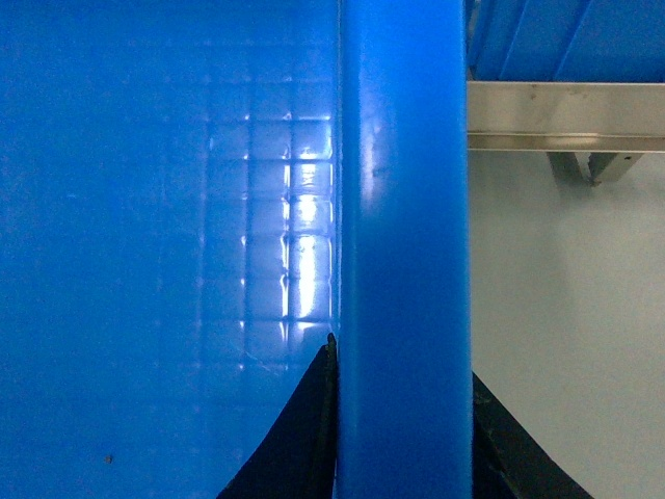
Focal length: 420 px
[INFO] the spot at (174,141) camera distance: 22 cm
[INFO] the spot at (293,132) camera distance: 22 cm
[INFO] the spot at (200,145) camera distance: 22 cm
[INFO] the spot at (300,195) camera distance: 21 cm
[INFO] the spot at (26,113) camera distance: 22 cm
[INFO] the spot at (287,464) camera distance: 6 cm
